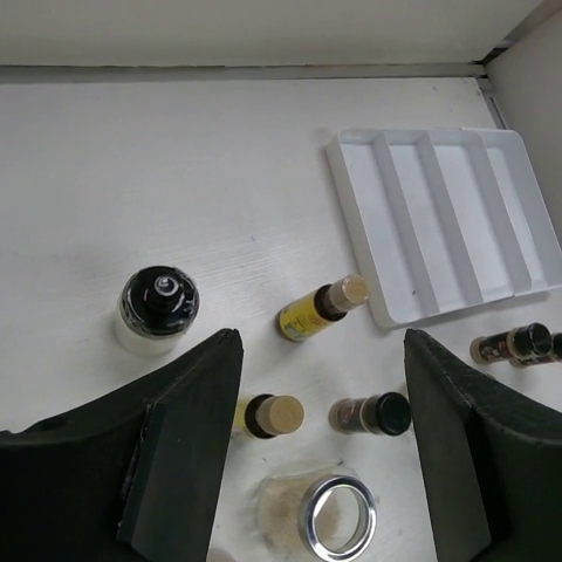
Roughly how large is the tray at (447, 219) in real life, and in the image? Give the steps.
True size ≈ 26.7 cm
Opposite edges: (427, 131), (469, 306)
Size in the image = √((469 - 427)² + (306 - 131)²) = 180 px
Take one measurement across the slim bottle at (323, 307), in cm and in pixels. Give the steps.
True size ≈ 3.4 cm
Opposite edges: (315, 291), (332, 323)
Size in the image = √((332 - 315)² + (323 - 291)²) = 36 px
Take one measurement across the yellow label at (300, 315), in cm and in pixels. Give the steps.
True size ≈ 3.8 cm
Opposite edges: (293, 302), (310, 335)
Size in the image = √((310 - 293)² + (335 - 302)²) = 37 px
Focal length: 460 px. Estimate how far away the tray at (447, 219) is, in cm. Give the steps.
Depth = focal length · true size / size in the image = 460 · 26.7 / 180 = 68.2 cm
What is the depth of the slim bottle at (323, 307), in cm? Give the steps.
Depth = focal length · true size / size in the image = 460 · 3.4 / 36 = 43.4 cm
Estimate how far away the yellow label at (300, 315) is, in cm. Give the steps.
Depth = focal length · true size / size in the image = 460 · 3.8 / 37 = 47.2 cm
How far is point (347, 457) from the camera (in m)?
0.510
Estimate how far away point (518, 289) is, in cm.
69.5
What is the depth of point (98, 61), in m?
0.494
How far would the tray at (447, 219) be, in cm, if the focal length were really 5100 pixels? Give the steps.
Depth = focal length · true size / size in the image = 5100 · 26.7 / 180 = 756.5 cm
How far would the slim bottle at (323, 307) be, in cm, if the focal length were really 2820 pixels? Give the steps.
Depth = focal length · true size / size in the image = 2820 · 3.4 / 36 = 266.3 cm
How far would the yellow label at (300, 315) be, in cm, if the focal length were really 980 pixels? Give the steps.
Depth = focal length · true size / size in the image = 980 · 3.8 / 37 = 100.6 cm
